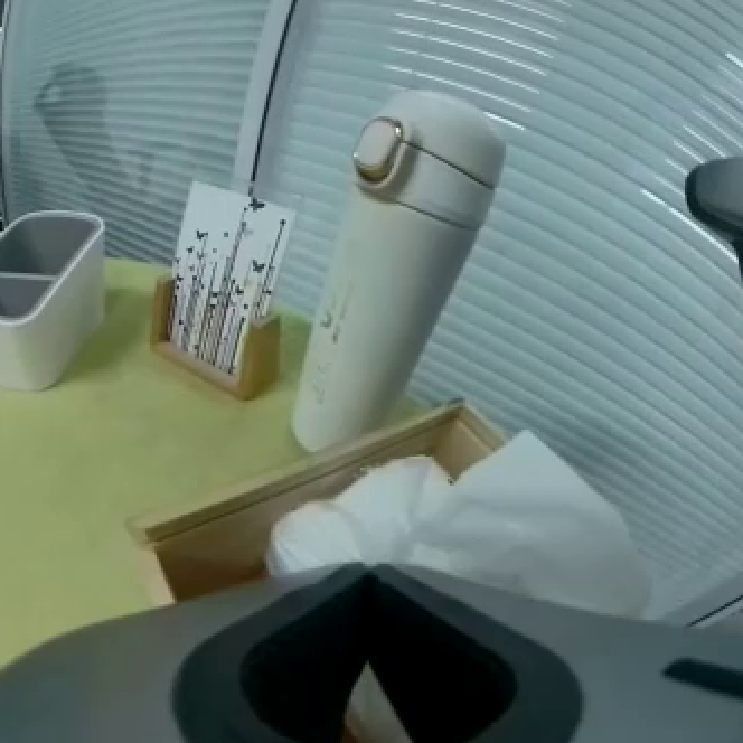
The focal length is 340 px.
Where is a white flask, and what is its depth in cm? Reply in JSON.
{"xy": [392, 269], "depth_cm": 13.4}
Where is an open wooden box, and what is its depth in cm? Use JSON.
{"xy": [233, 527], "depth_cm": 10.9}
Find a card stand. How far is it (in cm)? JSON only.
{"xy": [256, 361], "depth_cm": 22.8}
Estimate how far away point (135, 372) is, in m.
0.224
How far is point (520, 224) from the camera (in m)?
0.317
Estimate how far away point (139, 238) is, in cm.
49.5
